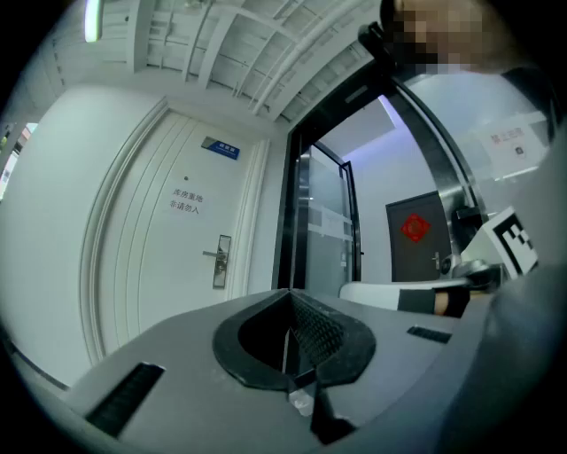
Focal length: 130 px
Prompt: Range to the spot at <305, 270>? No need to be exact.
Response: 83 cm

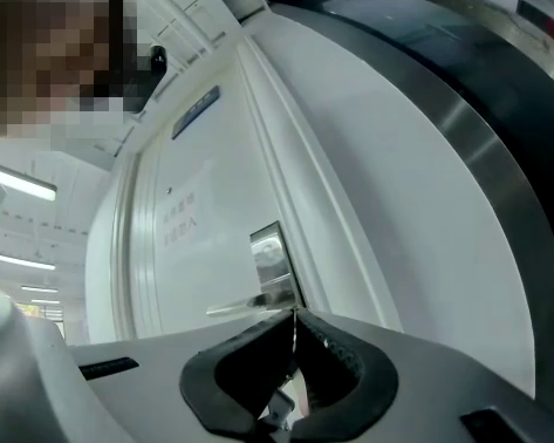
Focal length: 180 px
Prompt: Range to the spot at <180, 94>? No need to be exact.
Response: 84 cm

